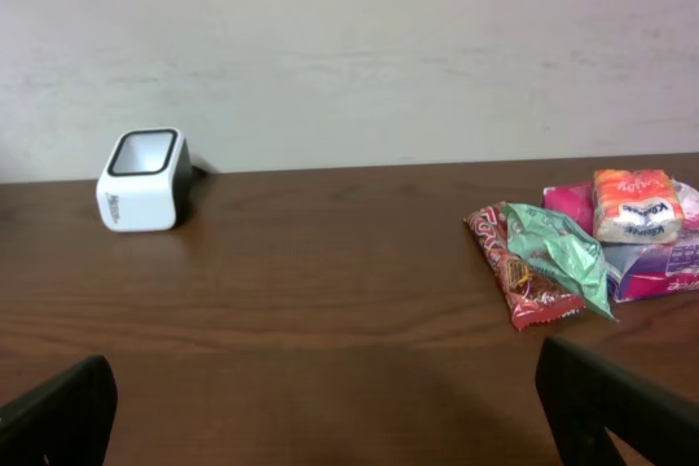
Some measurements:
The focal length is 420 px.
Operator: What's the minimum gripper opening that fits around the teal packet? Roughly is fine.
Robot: 2 inches
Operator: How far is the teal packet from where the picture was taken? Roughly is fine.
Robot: 14 inches
